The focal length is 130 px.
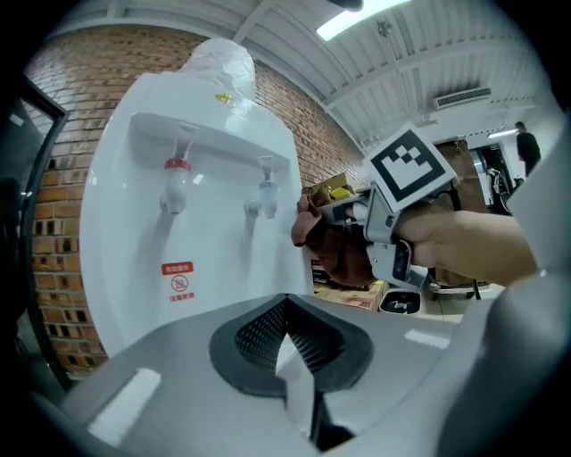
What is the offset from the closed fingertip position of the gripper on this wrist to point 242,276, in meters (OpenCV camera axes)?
(-0.066, 0.013, 0.065)

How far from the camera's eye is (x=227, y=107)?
5.83 inches

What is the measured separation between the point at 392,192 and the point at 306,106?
5.907ft

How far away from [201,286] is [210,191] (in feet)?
0.391

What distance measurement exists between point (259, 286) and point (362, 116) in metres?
3.285

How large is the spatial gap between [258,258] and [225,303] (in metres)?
0.078

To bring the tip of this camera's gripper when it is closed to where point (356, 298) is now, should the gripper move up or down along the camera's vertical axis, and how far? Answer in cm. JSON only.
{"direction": "down", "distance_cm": 26.0}

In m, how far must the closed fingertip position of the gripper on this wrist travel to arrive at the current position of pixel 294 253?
0.130

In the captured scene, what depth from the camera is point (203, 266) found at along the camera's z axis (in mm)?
143

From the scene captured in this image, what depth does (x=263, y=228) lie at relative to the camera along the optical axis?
0.698 feet

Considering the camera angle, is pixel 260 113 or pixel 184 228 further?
pixel 260 113

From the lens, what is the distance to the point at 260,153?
200 millimetres

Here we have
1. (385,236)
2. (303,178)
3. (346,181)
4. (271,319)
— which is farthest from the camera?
(303,178)

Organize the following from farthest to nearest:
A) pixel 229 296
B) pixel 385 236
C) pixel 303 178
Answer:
pixel 303 178, pixel 229 296, pixel 385 236

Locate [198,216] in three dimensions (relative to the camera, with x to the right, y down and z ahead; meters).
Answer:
(-0.104, -0.014, 0.147)

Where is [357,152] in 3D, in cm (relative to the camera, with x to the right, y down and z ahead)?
(154.1, -160.4, 241.4)

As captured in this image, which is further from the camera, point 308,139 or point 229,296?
point 308,139

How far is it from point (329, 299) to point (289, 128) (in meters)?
1.214

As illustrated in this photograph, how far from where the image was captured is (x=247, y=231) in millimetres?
193

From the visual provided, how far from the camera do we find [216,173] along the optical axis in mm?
169

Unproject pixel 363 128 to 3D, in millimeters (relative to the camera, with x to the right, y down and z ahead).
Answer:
(1706, -2155, 2248)

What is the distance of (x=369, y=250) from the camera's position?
0.471 ft

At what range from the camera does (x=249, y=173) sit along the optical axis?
0.208 m

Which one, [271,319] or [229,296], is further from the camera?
[229,296]

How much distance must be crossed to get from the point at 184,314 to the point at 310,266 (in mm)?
208

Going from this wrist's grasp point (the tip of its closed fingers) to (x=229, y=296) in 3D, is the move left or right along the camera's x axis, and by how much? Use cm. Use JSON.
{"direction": "left", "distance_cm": 7.9}

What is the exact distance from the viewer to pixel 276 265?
8.51 inches
